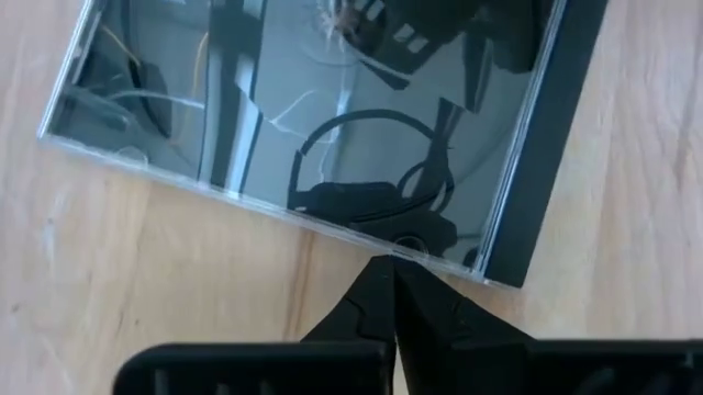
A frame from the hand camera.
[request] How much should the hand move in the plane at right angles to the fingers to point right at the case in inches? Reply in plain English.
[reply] Go 0.3 inches left and 1.6 inches up.
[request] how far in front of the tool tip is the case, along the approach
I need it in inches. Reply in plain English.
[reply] Around 1.0 inches forward.
